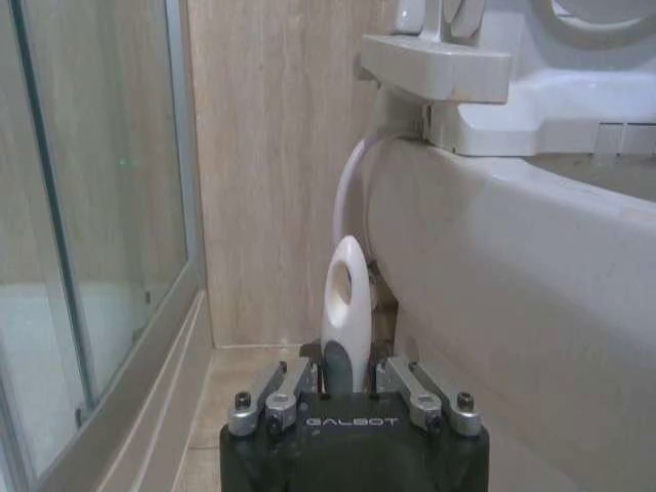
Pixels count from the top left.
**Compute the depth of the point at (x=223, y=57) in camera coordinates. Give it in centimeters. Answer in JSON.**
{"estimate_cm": 60.7}

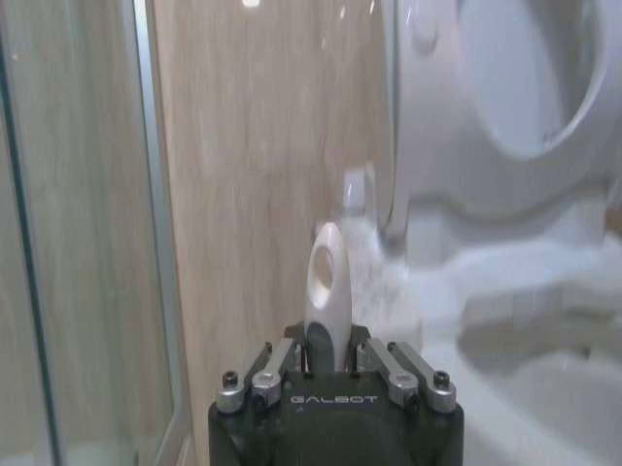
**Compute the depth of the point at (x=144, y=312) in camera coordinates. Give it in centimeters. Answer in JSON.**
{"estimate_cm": 61.8}

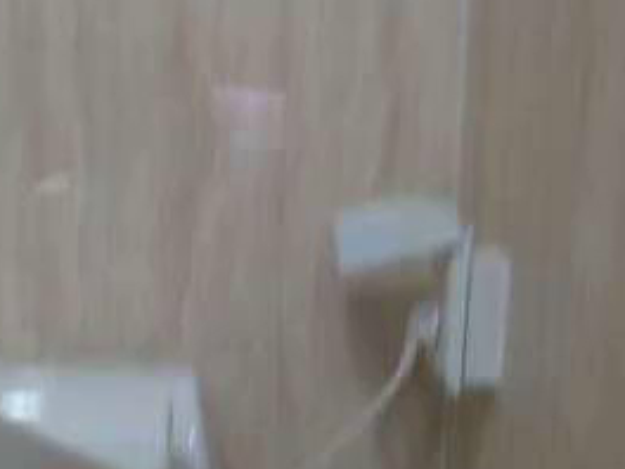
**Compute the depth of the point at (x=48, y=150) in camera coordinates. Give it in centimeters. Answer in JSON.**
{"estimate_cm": 74.8}

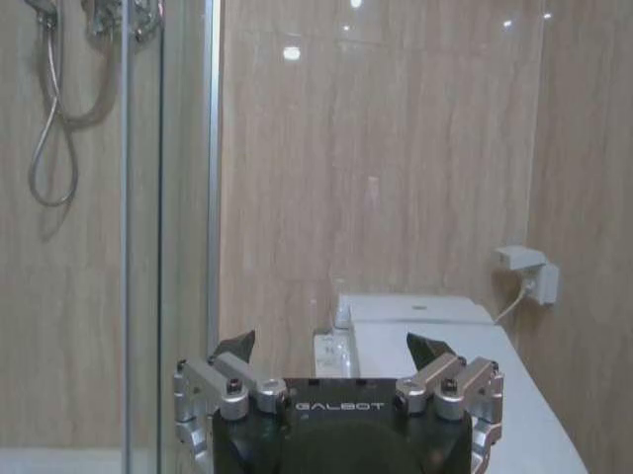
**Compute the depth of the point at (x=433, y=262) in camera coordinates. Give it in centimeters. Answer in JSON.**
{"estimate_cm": 106.5}

